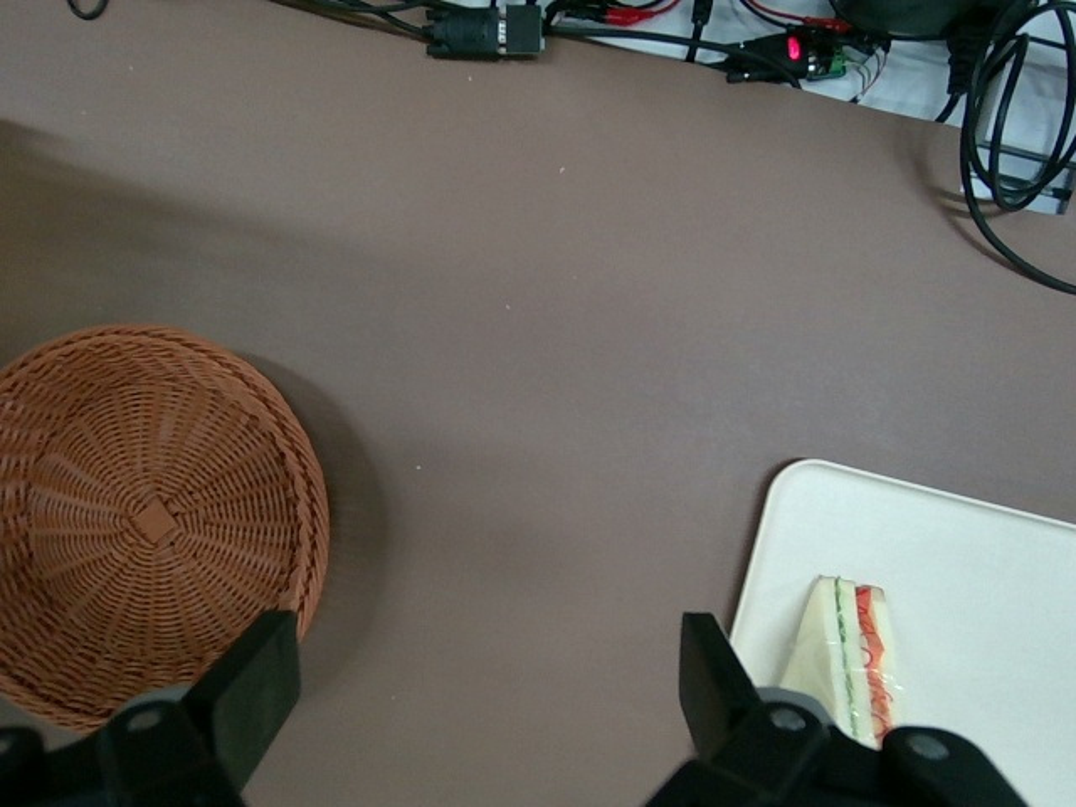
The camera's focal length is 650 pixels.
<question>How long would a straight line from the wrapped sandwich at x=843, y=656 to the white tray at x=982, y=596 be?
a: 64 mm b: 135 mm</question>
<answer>b</answer>
